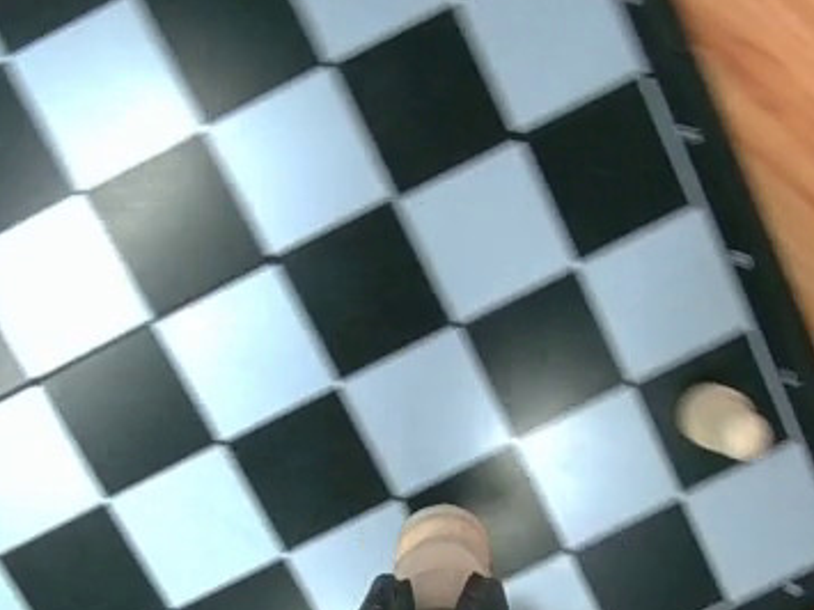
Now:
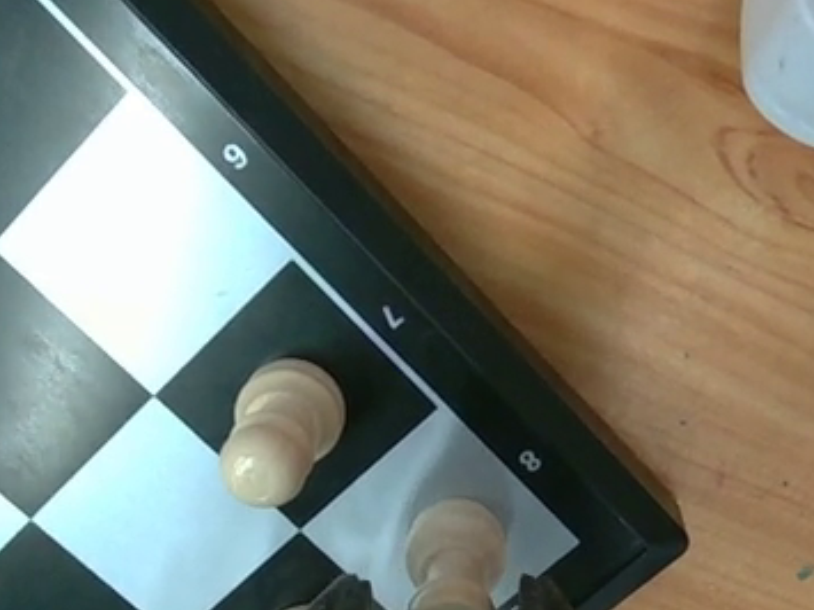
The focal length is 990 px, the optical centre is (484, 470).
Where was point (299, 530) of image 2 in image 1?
[682, 499]
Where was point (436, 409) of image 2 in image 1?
[791, 441]
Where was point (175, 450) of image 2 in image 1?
[625, 423]
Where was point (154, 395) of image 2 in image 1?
[629, 384]
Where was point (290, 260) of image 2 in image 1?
[743, 328]
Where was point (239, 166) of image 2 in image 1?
[746, 267]
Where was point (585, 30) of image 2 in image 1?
out of view
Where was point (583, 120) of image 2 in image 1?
out of view
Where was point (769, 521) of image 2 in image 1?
out of view
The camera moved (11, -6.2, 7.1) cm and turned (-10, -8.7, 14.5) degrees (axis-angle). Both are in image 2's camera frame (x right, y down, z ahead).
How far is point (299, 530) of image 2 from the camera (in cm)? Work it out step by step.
Same point in image 1: (682, 499)
Lens distortion: small
Without the rotation = (682, 499) rotated by (10, 8.7, -14.5) degrees = (826, 251)
Parallax in x = 826 − 299 = 527 px
Pixels from centre = 826 − 484 = 342 px
Depth = (focal length × move right − pixels from centre × move ahead) / parallax = (990 × 11 − 342 × 7.1) / 527 = (10890 − 2428.2) / 527 = 8461.8 / 527 = 16.1 cm
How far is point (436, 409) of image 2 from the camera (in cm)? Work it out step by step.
Same point in image 1: (791, 441)
Lens distortion: small
Without the rotation = (791, 441) rotated by (10, 8.7, -14.5) degrees = (934, 156)
Parallax in x = 934 − 436 = 498 px
Pixels from centre = 934 − 484 = 450 px
Depth = (focal length × move right − pixels from centre × move ahead) / parallax = (990 × 11 − 450 × 7.1) / 498 = (10890 − 3195) / 498 = 7695 / 498 = 15.5 cm
